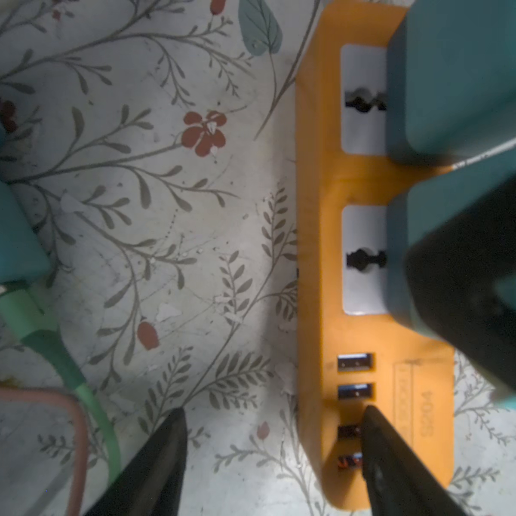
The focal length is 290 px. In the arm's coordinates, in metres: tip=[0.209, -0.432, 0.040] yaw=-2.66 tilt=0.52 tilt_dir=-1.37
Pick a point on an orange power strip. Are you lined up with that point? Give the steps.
Orange power strip: at (318, 188)
Spot straight below the gripper: (262, 388)
Error right in the picture ≈ 0.014 m
Error up in the picture ≈ 0.070 m
Picture right, in the arm's axes = (cos(yaw), sin(yaw)) = (cos(-2.66), sin(-2.66)) = (-0.886, -0.463)
Picture up, in the arm's axes = (-sin(yaw), cos(yaw)) = (0.463, -0.886)
Move = error right × picture right + error up × picture up = 0.014 × (-0.886, -0.463) + 0.070 × (0.463, -0.886) = (0.020, -0.069) m
Goal = tip + move = (0.209, -0.432) + (0.020, -0.069) = (0.229, -0.501) m
Length of the move = √(0.020² + (-0.069)²) = 0.072 m
Lined up (within 0.02 m)? 0.072 ≥ 0.02, so no
